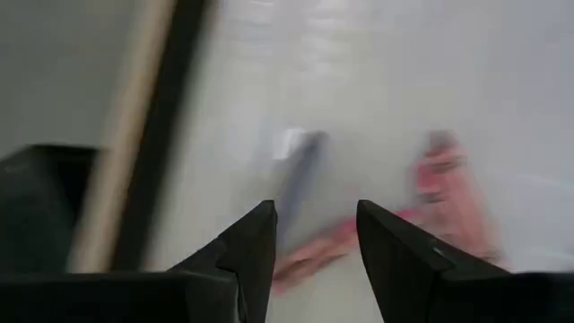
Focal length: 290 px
Tell me if the tool tip is pointed at the dark crayon @ column 296, row 179 with no more than 40 mm of miss. True or false? true
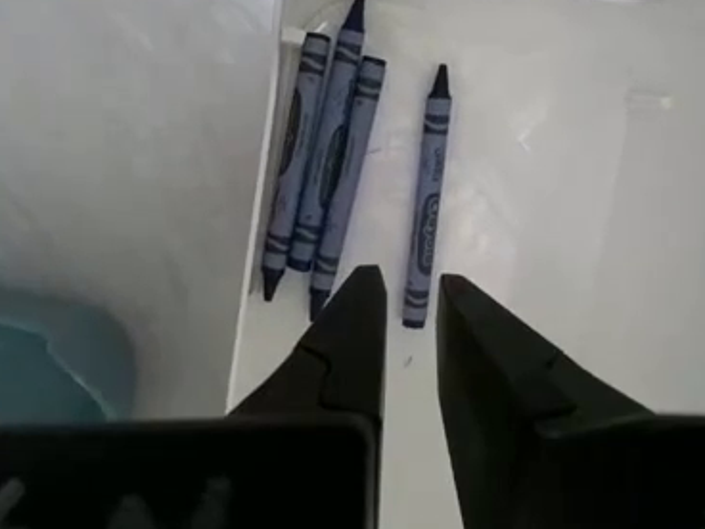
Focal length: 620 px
Tell me if the tool tip is pointed at the white tray @ column 635, row 158 with no more than 40 mm of miss. True or false? false
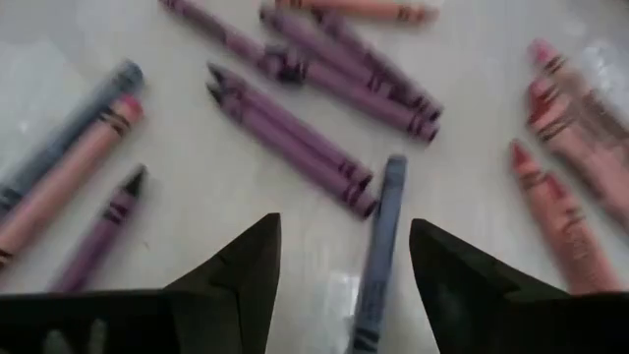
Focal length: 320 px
Tell me if the tool tip is pointed at the blue-grey crayon @ column 376, row 250 with no more than 30 mm of miss. True or false? true
